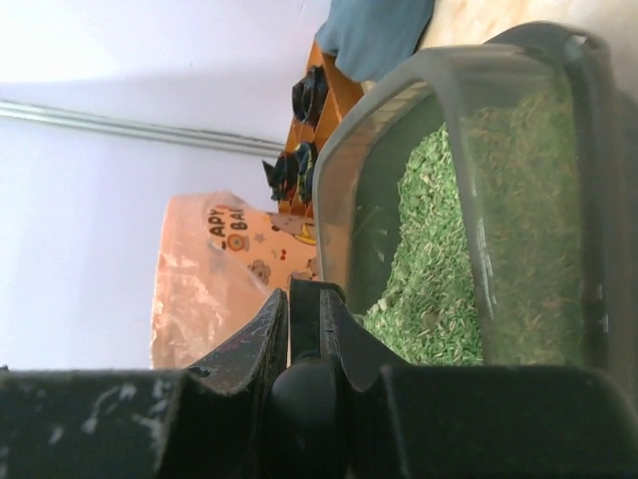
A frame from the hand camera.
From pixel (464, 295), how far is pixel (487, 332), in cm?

~10.7 centimeters

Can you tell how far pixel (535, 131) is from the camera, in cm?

~16.1 centimeters

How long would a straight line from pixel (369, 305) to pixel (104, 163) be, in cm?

~81.4 centimeters

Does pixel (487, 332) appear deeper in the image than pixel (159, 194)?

no

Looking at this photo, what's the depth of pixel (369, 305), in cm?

~38.0 centimeters

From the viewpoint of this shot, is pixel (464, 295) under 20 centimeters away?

no

